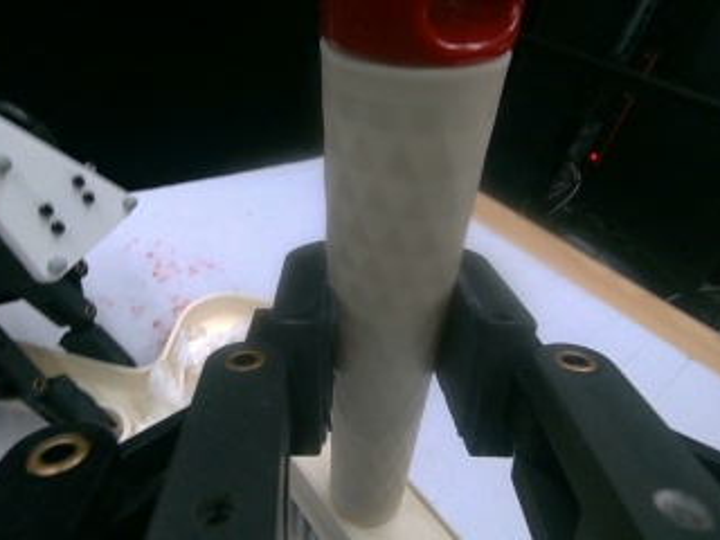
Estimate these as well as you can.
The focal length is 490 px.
**Question:** Let me know the depth of the upright cream brush handle seen at (403, 237). Report lengths in inches. Leave out the unit.
**Answer:** 2.8

**Question:** Let me know the depth of the cream dustpan seen at (203, 327). Report lengths in inches. Leave out the unit.
**Answer:** 11.7

**Question:** Let me know the depth of pixel (347, 500). Report lengths in inches. Leave out the unit.
**Answer:** 5.3

